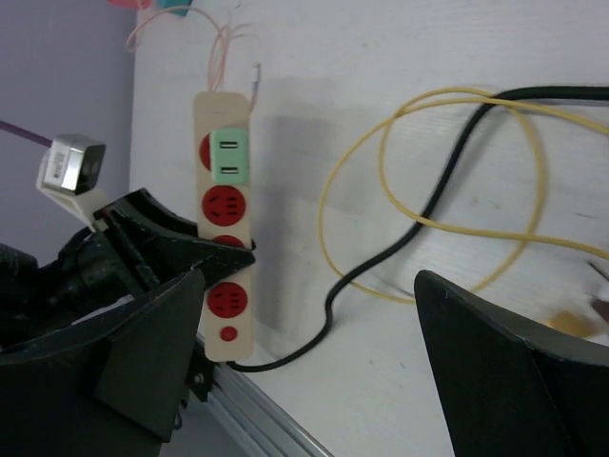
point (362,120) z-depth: 31.3cm
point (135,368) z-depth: 9.3cm
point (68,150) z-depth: 27.5cm
